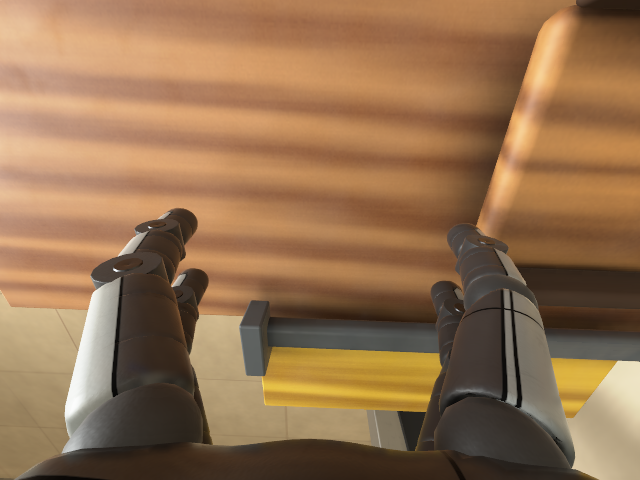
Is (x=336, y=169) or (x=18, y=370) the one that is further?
(x=18, y=370)

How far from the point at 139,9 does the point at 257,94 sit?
75 mm

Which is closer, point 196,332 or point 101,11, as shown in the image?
point 101,11

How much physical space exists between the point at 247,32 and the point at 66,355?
209.6 centimetres

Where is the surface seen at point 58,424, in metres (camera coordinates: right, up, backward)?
(-1.871, -1.320, -1.713)

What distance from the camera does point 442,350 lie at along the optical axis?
102 mm

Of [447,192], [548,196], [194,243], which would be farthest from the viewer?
[194,243]

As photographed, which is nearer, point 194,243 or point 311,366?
point 194,243

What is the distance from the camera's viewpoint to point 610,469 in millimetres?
810

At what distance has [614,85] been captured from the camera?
0.109 m

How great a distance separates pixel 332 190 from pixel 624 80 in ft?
0.488

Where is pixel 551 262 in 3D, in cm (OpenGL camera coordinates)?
(14.2, -1.4, -14.7)

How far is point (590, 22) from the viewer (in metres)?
0.100

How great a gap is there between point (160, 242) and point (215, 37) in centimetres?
12.9

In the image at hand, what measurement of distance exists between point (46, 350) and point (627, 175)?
2.278 meters

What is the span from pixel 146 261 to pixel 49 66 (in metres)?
0.174

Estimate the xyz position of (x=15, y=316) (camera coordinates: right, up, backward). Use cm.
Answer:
(-164.9, -41.4, -129.6)

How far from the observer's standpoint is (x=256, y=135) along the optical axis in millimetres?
160

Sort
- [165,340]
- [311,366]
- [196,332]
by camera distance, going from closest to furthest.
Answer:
[165,340] < [311,366] < [196,332]

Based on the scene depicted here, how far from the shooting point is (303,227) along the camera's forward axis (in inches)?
7.36

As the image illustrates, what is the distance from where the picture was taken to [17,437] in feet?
5.888

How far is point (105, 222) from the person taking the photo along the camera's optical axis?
189mm

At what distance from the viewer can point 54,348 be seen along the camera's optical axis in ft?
4.567
